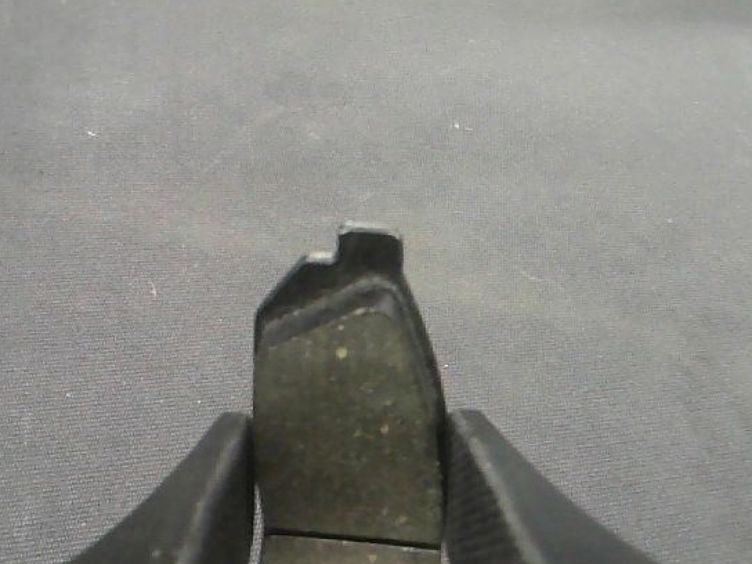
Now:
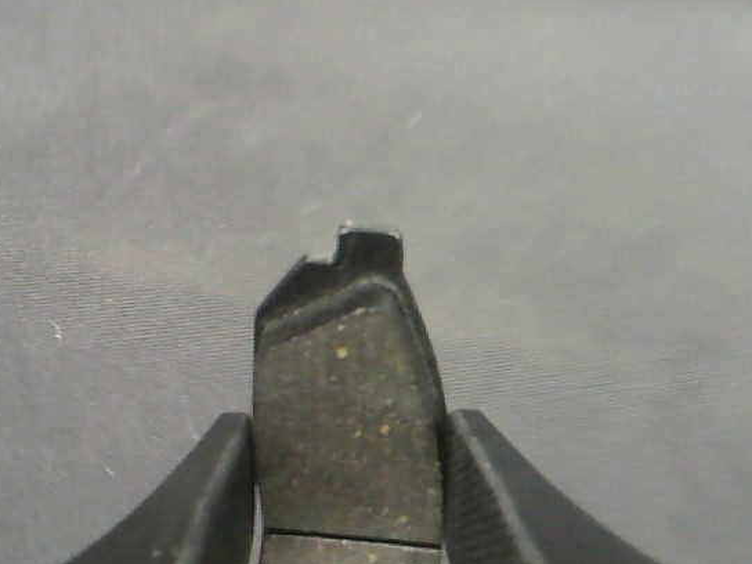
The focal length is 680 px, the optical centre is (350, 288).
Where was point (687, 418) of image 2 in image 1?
[704, 384]
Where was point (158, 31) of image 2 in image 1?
[231, 47]
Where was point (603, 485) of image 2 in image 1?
[628, 437]
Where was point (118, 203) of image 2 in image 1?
[200, 187]
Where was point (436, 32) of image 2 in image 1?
[474, 53]
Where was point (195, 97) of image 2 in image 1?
[264, 102]
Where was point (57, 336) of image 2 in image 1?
[153, 292]
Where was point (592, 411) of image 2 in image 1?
[617, 375]
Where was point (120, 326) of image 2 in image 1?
[205, 287]
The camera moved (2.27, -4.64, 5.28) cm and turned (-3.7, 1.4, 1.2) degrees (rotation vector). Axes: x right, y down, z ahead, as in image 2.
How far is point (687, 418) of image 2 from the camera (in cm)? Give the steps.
Same point in image 1: (704, 384)
Lens distortion: small
Without the rotation = (704, 384) rotated by (3.7, -1.4, -1.2) degrees = (682, 332)
Parallax in y = 332 - 418 = -86 px
Pixels from centre = 332 - 288 = 44 px
Depth = (focal length * move down - pixels from centre * move ahead) / parallax = (680 * (-4.64) - 44 * 5.28) / (-86) = (-3155.2 - 232.32) / (-86) = -3387.52 / (-86) = 39.4 cm
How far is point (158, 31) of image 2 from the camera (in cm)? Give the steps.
Same point in image 1: (231, 47)
Lens distortion: small
Without the rotation = (231, 47) rotated by (3.7, -1.4, -1.2) degrees = (205, -2)
Parallax in x = 205 - 158 = 47 px
Pixels from centre = 205 - 350 = -145 px
Depth = (focal length * move right - pixels from centre * move ahead) / parallax = (680 * 2.27 - (-145) * 5.28) / 47 = (1543.6 - (-765.6)) / 47 = 2309.2 / 47 = 49.1 cm
